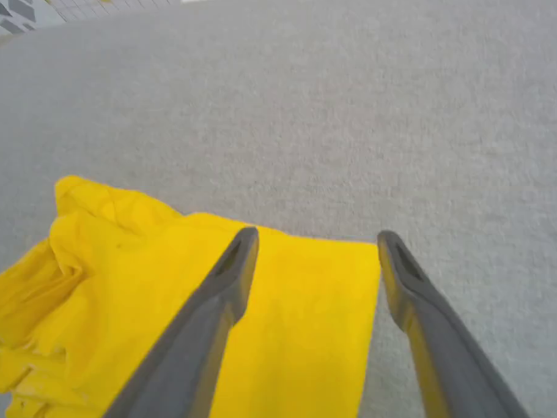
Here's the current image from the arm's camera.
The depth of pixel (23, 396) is 185 mm.
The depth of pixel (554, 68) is 183 mm.
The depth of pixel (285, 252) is 174 mm.
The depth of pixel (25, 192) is 284 mm.
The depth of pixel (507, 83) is 187 mm.
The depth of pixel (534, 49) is 194 mm.
